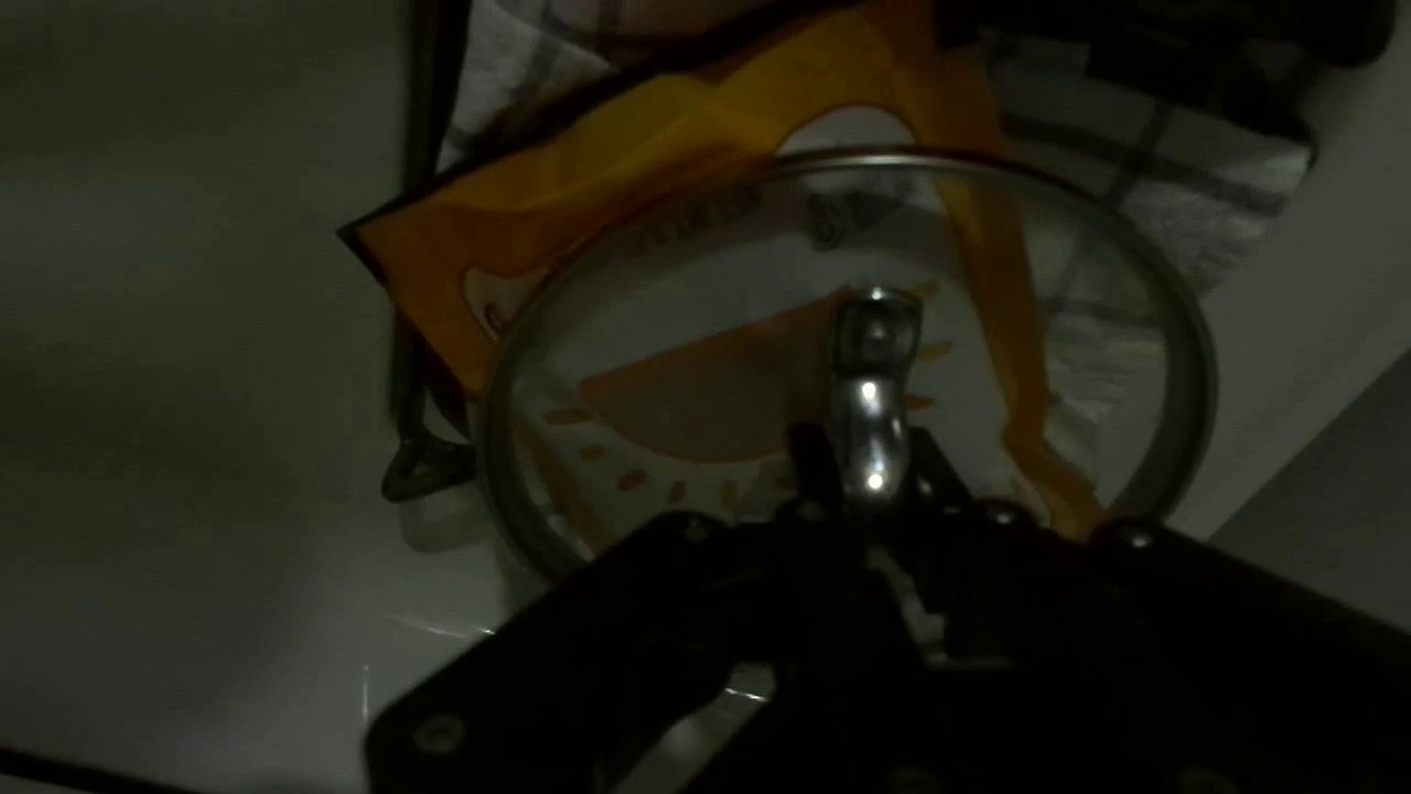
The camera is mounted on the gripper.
| the shiny metal lid handle z-depth | 16.0 cm |
| deeper of the orange bag and the checked cloth | the checked cloth |
| Euclidean distance the checked cloth at pixel column 1202, row 188 to the orange bag at pixel column 650, row 127 | 12.0 cm |
| length of the shiny metal lid handle | 4.7 cm |
| the shiny metal lid handle real width | 1.5 cm |
